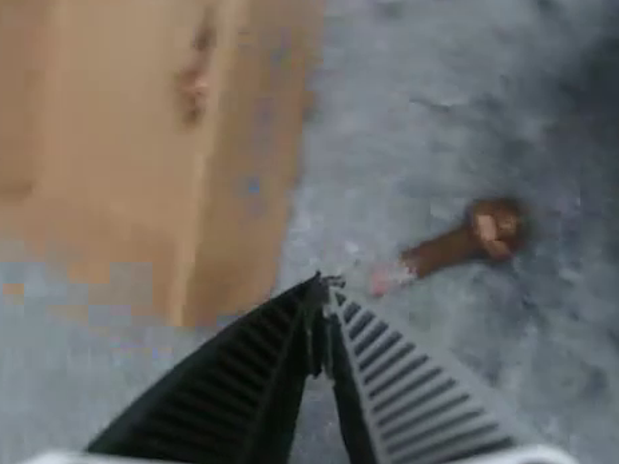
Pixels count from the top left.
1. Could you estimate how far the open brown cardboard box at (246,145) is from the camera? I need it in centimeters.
18.9
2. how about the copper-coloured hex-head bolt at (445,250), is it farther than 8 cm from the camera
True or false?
true
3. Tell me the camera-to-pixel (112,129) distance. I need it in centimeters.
26.8
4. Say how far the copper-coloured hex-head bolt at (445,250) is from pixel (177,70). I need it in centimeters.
13.2
